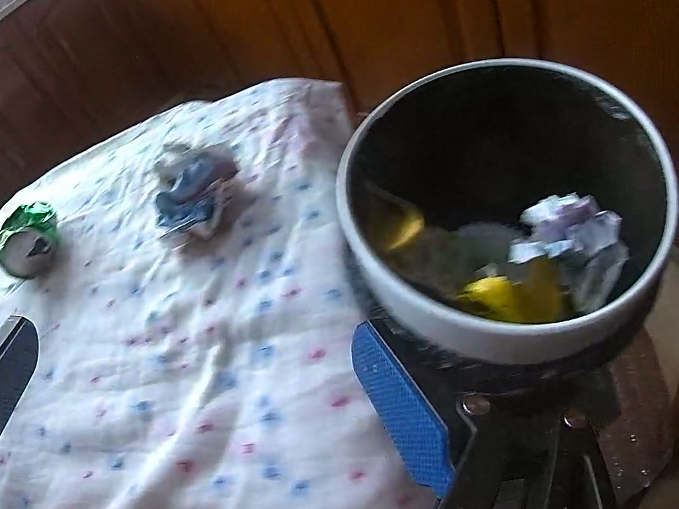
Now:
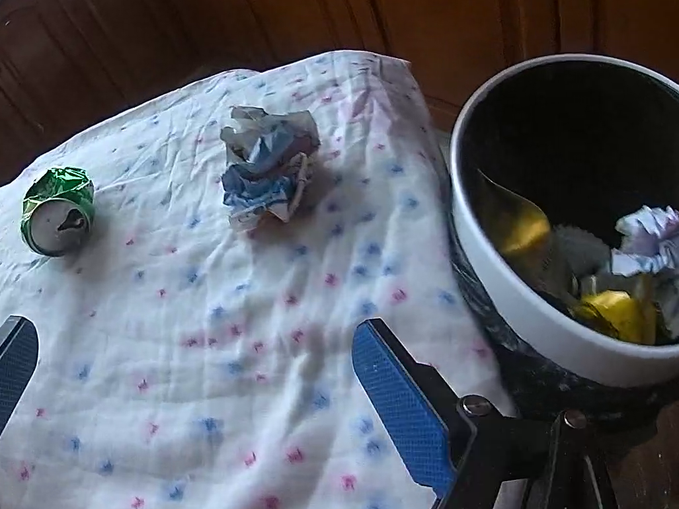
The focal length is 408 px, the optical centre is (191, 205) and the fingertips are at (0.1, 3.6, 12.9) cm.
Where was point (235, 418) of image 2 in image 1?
[163, 399]
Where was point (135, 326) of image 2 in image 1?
[89, 332]
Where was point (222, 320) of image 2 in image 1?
[156, 322]
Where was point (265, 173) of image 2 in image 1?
[188, 198]
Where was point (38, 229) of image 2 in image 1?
[10, 257]
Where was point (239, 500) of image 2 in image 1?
[161, 464]
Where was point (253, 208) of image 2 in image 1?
[177, 228]
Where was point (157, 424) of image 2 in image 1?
[105, 409]
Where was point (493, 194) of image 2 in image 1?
[379, 201]
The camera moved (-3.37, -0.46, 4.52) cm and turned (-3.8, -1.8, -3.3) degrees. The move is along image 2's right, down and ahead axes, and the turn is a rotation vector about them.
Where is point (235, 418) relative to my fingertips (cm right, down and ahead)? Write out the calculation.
Same point in image 1: (163, 399)
Lens distortion: too large to triangulate
Estimated depth ≈ 16.3 cm
Right of the camera ≈ 2.0 cm
Down from the camera ≈ 9.4 cm
Offset = (right, down, depth) − fingertips = (2.0, 9.4, 16.3) − (0.1, 3.6, 12.9) = (1.9, 5.8, 3.4) cm
Would the fingertips close on that exact spot? no
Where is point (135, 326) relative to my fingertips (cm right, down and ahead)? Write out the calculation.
Same point in image 1: (89, 332)
Lens distortion: too large to triangulate
Estimated depth ≈ 23.2 cm
Right of the camera ≈ -3.3 cm
Down from the camera ≈ 7.1 cm
Offset = (right, down, depth) − fingertips = (-3.3, 7.1, 23.2) − (0.1, 3.6, 12.9) = (-3.4, 3.5, 10.3) cm
Would the fingertips close on that exact spot? no
